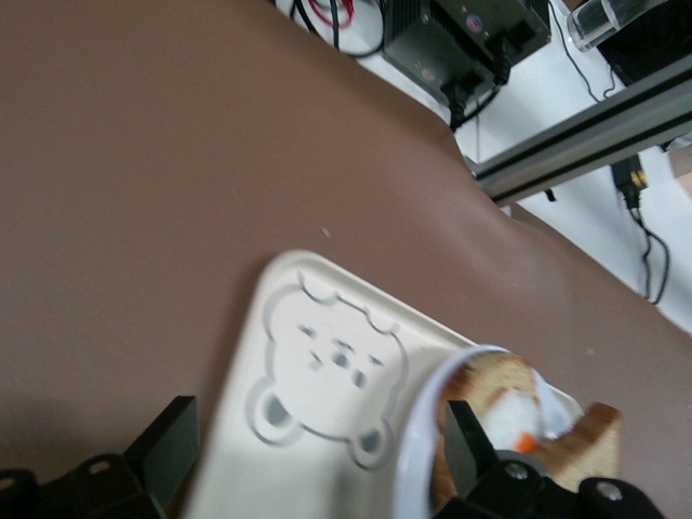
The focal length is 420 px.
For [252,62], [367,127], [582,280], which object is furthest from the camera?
[582,280]

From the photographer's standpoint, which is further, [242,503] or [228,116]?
[228,116]

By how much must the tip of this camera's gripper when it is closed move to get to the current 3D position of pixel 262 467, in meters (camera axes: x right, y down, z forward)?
(-0.035, 0.044, 0.054)

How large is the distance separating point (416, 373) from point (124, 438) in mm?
196

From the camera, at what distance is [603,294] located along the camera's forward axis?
590 millimetres

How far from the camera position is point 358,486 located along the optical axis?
0.25 meters

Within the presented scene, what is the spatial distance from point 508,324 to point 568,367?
11.8 cm

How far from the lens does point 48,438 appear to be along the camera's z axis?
0.17 meters

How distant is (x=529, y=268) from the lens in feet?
1.54

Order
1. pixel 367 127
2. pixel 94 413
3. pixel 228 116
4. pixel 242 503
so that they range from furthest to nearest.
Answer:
pixel 367 127
pixel 228 116
pixel 242 503
pixel 94 413

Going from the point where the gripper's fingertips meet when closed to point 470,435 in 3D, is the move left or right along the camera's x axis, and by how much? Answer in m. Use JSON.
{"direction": "right", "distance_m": 0.046}

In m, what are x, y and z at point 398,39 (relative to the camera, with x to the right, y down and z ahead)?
(0.047, -0.215, 0.399)

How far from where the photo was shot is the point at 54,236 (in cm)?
19.0

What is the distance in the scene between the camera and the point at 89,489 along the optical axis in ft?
0.31

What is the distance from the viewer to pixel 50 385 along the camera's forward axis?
17.4cm

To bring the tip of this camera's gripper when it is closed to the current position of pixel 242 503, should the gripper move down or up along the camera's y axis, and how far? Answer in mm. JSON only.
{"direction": "down", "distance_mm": 57}

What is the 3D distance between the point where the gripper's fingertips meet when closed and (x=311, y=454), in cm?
8.9

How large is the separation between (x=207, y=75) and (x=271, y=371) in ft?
0.63

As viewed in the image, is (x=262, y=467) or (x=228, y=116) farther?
(x=228, y=116)

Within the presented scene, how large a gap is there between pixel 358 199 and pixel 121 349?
195 mm

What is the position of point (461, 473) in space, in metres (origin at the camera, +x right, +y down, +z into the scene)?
(0.034, 0.064, 0.128)

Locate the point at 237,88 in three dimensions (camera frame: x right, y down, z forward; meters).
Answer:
(-0.075, -0.119, 0.281)

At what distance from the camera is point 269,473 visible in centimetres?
22.0

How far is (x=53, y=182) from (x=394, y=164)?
25.1 cm

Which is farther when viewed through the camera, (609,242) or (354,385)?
(609,242)

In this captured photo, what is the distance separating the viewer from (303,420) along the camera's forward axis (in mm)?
241

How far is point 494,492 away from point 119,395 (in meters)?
0.17
